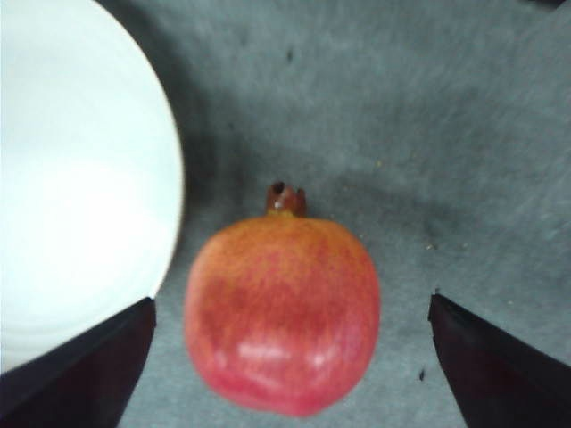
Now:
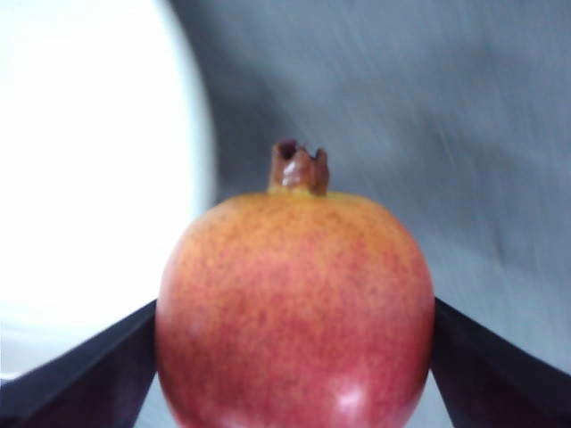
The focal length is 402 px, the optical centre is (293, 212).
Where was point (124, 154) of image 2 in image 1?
[111, 186]
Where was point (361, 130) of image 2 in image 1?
[304, 148]
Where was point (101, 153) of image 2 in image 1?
[92, 188]
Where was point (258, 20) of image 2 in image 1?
[214, 71]
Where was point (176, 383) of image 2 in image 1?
moved
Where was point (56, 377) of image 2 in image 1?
on the gripper
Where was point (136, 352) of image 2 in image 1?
on the gripper
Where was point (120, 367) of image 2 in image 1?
on the gripper
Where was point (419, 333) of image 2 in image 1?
on the gripper
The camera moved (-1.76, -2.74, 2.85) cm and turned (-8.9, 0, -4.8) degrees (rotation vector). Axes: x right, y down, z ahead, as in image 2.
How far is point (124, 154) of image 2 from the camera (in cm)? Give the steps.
In image 1: (111, 186)
Lens distortion: small
With the camera's turn undone = (111, 186) rotated by (8.9, 0, 4.8) degrees = (112, 106)
Disparity in y = 106 − 154 = -48 px
Pixels from centre = 106 − 212 = -106 px
Depth = (focal length × move down − pixels from centre × move ahead) / disparity = (402 × (-2.74) − (-106) × 2.85) / (-48) = (-1101.48 − (-302.1)) / (-48) = -799.38 / (-48) = 16.7 cm
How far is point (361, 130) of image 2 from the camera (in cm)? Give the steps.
In image 1: (304, 148)
Lens distortion: small
With the camera's turn undone = (304, 148) rotated by (8.9, 0, 4.8) degrees = (313, 83)
Disparity in x = 313 − 361 = -48 px
Pixels from centre = 313 − 293 = 20 px
Depth = (focal length × move right − pixels from centre × move ahead) / disparity = (402 × (-1.76) − 20 × 2.85) / (-48) = (-707.52 − 57) / (-48) = -764.52 / (-48) = 15.9 cm
